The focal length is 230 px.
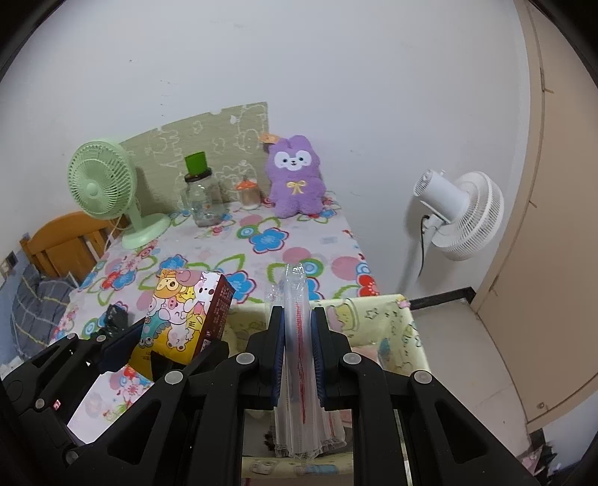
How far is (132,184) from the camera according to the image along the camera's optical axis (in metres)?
0.418

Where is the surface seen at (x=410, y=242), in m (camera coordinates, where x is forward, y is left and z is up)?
(0.819, -0.440, 0.052)

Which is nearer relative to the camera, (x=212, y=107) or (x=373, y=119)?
(x=212, y=107)

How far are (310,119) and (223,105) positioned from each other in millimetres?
238

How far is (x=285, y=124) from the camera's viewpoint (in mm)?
547

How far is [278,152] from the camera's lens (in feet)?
1.757

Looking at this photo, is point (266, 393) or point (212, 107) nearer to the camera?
point (266, 393)

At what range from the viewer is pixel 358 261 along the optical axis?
0.403 m

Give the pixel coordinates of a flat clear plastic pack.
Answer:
(296,336)

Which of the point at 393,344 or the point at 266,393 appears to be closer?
the point at 266,393

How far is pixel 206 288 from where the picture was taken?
0.120m

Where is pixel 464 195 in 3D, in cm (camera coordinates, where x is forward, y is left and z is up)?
(50.5, -46.6, 16.9)

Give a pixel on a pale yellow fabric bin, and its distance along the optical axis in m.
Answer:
(385, 321), 0.224 m

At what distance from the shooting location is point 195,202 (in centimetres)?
51.2

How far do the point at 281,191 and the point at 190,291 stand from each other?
44.1 cm

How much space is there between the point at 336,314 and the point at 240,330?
0.102m

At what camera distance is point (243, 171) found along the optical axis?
0.618 meters

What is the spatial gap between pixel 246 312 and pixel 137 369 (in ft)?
0.413

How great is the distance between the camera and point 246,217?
57.1 centimetres
